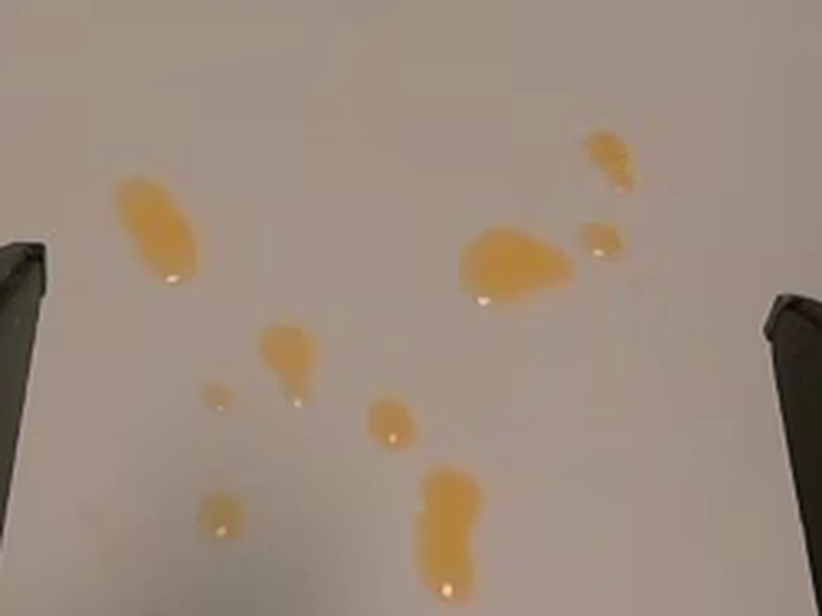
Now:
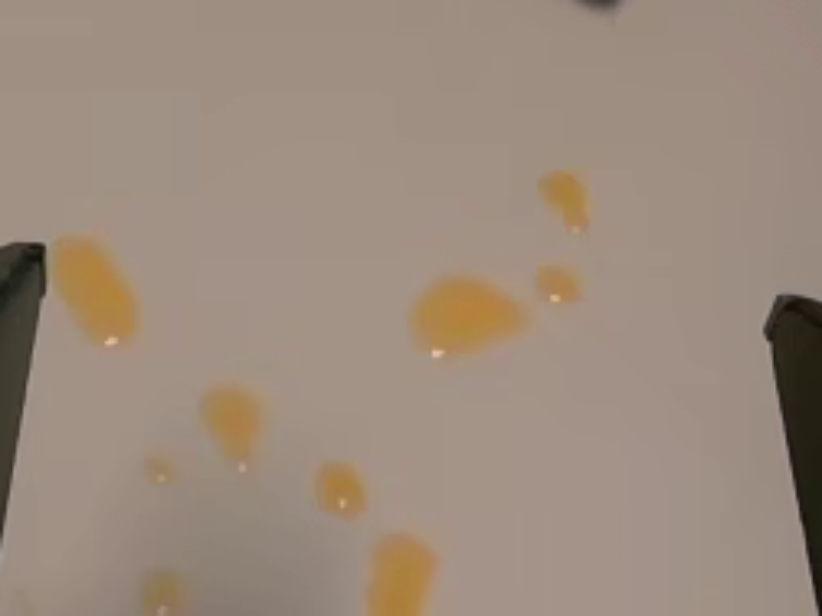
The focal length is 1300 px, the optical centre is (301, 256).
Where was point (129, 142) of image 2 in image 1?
[191, 89]
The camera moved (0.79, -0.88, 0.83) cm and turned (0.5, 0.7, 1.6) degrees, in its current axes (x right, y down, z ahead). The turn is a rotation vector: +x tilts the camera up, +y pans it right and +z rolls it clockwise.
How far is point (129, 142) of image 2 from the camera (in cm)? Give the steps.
Match in image 1: (191, 89)
Lens distortion: small
Corrected for the turn = (191, 89) rotated by (-0.5, -0.7, -1.6) degrees = (171, 104)
Disparity in x = 171 - 129 = 42 px
Pixels from centre = 171 - 301 = -130 px
Depth = (focal length * move right - pixels from centre * move ahead) / disparity = (1300 * 0.79 - (-130) * 0.83) / 42 = (1027 - (-107.9)) / 42 = 1134.9 / 42 = 27.0 cm
